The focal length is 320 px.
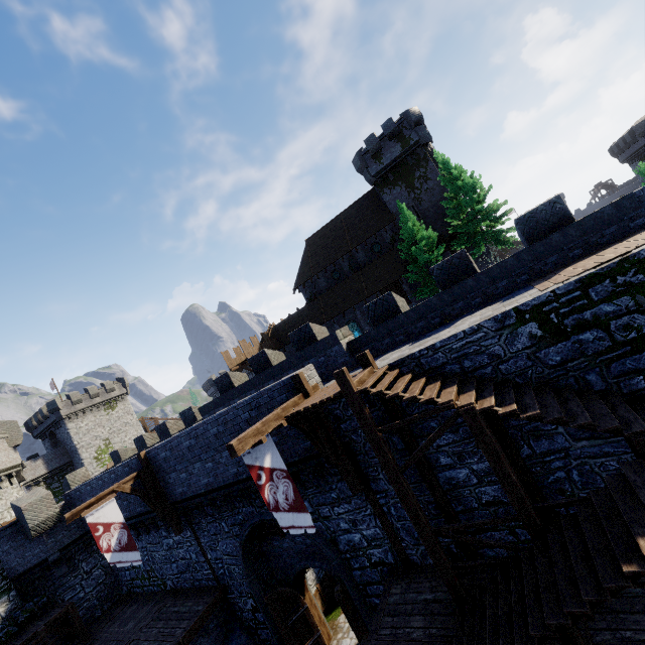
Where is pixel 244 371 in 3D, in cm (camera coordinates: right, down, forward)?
(-1712, 1071, 7069)

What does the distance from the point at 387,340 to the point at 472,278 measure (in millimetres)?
3794

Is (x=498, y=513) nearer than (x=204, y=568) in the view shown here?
Yes

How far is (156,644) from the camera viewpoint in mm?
13000

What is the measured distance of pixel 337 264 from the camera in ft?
129

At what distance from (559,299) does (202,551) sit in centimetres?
1743

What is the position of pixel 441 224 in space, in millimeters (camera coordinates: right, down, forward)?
(12359, -10169, 33375)

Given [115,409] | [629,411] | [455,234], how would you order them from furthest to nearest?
1. [115,409]
2. [455,234]
3. [629,411]

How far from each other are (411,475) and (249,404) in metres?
5.76

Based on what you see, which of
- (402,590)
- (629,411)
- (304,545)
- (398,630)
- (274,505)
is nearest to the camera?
(629,411)

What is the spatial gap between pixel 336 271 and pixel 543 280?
104ft

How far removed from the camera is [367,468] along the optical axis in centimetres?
1016

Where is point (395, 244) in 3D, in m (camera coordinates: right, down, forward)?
(8.08, -8.64, 35.66)

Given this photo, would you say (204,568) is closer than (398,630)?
No

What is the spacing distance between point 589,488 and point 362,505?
614cm

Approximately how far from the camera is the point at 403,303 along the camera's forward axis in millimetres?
13250

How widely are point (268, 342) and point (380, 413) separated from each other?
30.5 m

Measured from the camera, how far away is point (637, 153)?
151 feet

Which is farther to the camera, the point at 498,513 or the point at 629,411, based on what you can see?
the point at 498,513

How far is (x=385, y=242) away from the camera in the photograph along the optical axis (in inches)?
1430

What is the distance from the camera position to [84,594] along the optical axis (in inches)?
716

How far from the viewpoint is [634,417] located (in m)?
5.86

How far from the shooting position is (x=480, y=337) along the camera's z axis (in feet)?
26.4
